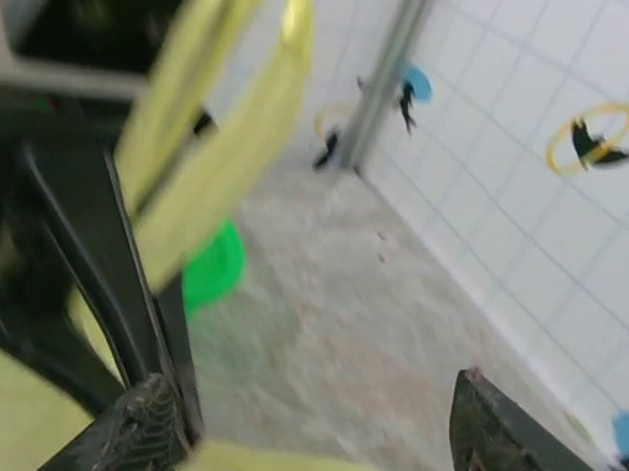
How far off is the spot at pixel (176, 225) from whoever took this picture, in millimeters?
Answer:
The camera is 137 millimeters from the spot at pixel (176, 225).
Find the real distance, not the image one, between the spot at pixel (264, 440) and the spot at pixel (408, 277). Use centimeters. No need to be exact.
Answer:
I'd say 32 centimeters.
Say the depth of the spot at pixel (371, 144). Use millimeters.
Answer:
Depth: 930 millimeters.
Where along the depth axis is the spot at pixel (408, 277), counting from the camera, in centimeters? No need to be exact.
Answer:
73 centimeters, roughly.
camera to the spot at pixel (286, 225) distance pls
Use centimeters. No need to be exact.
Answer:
About 73 centimeters.
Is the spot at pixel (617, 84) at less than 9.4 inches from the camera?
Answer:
nope
